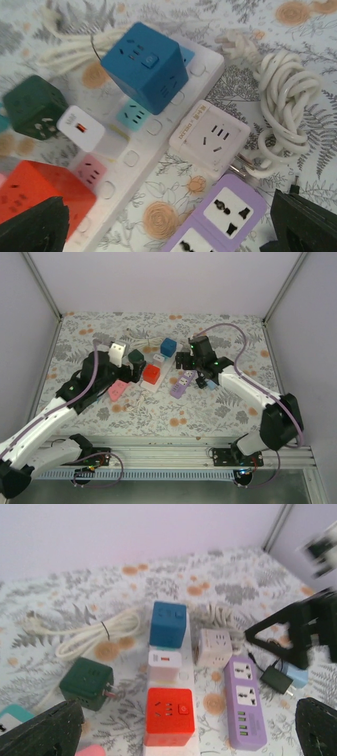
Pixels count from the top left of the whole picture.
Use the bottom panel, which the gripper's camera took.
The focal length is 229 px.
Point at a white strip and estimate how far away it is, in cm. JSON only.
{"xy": [189, 680], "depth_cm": 38.9}
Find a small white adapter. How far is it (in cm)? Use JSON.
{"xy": [164, 663], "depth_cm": 34.1}
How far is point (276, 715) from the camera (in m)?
0.404
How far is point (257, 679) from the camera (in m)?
0.450
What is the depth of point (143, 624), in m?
0.476
